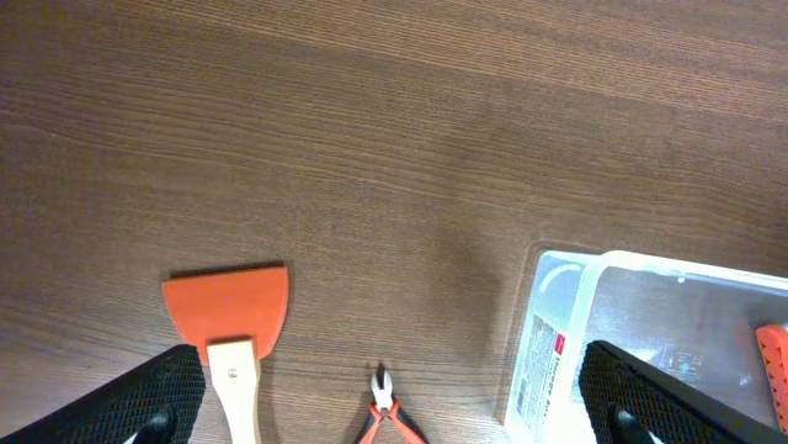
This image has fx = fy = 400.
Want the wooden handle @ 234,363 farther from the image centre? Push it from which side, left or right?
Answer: Right.
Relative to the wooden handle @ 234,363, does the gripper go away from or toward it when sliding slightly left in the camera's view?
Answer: Toward.
